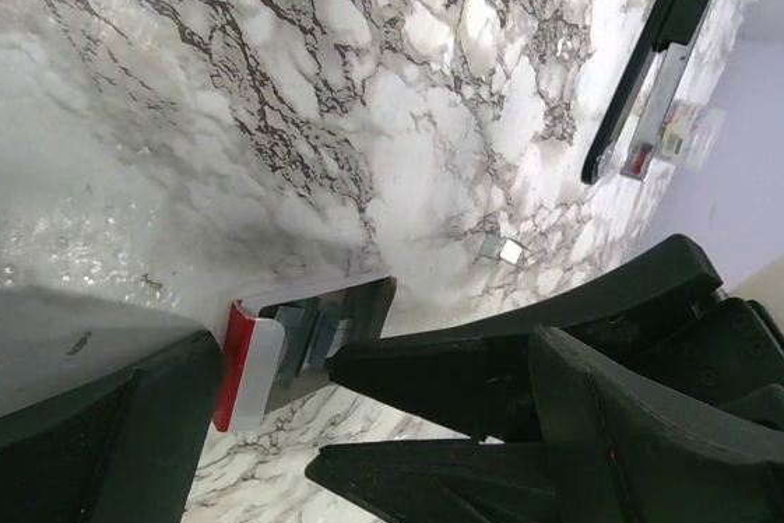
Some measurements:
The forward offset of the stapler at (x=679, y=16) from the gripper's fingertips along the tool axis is 28.3 cm.
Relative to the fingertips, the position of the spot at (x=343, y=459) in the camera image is lower.
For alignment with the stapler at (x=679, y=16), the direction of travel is right.
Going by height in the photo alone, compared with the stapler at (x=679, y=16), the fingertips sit lower.
